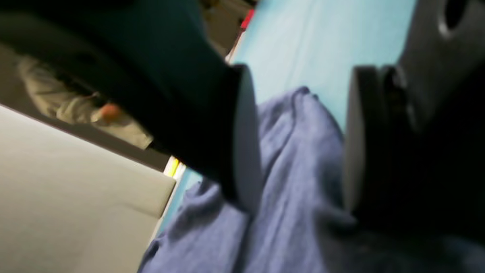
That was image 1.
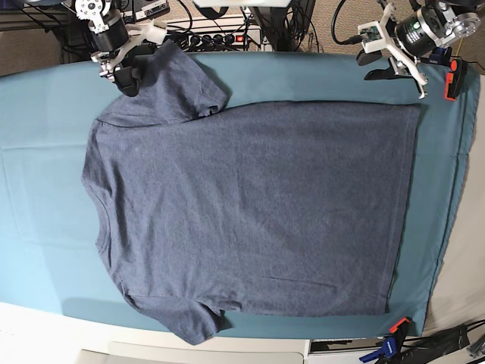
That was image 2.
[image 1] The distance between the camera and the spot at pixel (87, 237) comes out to 768 mm.
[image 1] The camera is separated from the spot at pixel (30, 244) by 721 mm.
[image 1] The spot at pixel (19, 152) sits 766 mm from the camera.
